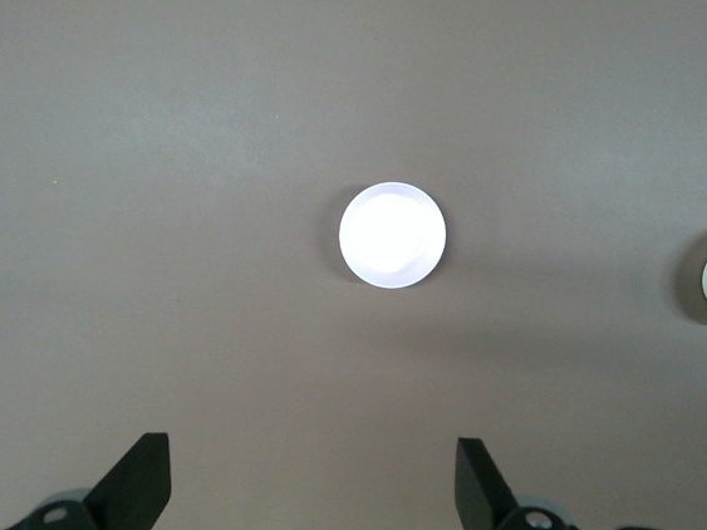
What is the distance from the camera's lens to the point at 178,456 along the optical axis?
2.117ft

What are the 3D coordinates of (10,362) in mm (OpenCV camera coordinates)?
(-457, 129, 630)

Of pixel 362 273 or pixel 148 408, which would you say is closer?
pixel 362 273

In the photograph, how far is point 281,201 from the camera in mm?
594

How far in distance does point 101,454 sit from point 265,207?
40.9cm

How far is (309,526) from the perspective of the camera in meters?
0.656

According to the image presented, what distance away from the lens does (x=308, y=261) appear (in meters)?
0.604

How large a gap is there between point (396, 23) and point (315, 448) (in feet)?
1.755

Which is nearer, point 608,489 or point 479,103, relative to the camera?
point 479,103

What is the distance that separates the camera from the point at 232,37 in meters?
0.567

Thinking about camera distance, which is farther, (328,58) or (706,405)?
(706,405)

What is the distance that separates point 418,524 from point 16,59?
2.549 feet

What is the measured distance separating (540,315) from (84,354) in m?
0.589

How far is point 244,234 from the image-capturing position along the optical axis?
600 millimetres

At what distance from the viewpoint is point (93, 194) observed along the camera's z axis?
1.956 feet

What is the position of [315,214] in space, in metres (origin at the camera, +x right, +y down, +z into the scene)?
(-0.046, -0.062, 0.596)

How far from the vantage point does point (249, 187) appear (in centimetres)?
59.2

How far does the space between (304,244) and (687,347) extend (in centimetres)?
49.4

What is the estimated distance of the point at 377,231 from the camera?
58.3 cm

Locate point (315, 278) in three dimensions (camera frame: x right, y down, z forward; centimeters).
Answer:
(-4.7, 1.7, 60.7)

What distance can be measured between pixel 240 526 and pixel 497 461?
0.364m
